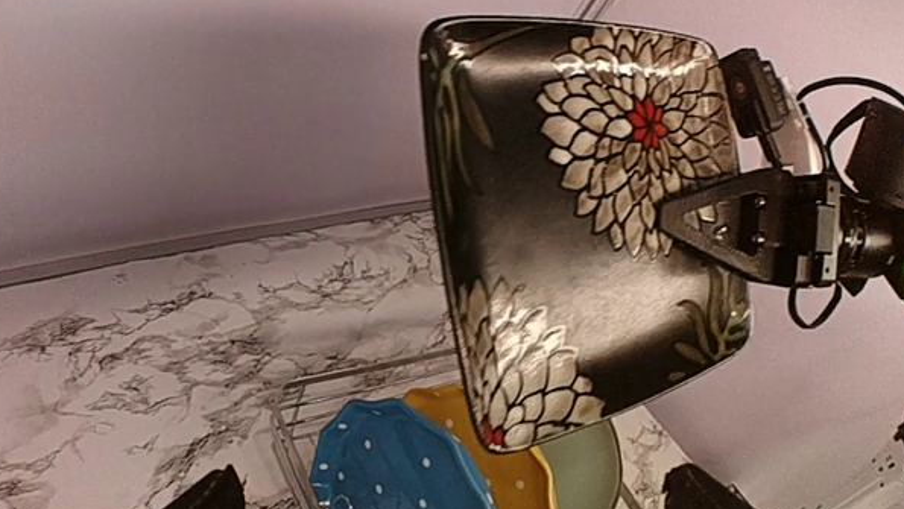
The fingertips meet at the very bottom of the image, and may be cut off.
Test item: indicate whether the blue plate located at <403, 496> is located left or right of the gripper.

I'd say left.

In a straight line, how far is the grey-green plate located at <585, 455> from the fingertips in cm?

roughly 35.5 cm

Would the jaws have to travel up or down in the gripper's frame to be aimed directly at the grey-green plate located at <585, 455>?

It's down.

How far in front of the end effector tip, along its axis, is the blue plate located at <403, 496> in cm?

Estimated 17.6 cm.

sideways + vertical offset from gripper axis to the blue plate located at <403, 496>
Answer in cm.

It's 3.5 cm to the left and 23.0 cm down.

